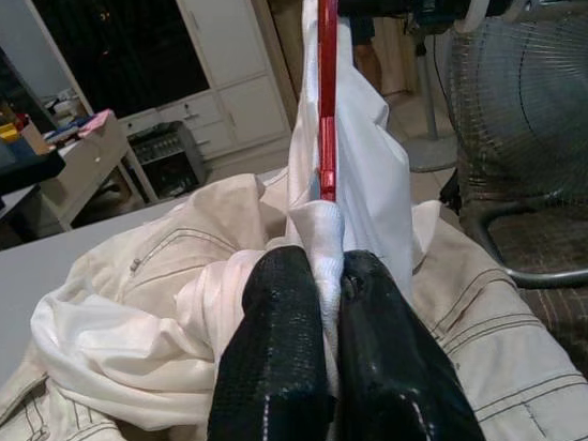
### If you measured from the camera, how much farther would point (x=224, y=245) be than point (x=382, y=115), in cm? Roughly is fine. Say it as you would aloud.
Twelve centimetres

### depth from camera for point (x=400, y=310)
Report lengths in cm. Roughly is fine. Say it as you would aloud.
Seven centimetres

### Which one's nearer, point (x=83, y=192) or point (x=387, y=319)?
Point (x=387, y=319)

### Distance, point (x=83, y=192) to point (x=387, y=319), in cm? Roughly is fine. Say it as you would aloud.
One hundred twenty-four centimetres

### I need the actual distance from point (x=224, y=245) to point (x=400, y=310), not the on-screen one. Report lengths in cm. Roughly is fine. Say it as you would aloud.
Thirty-three centimetres

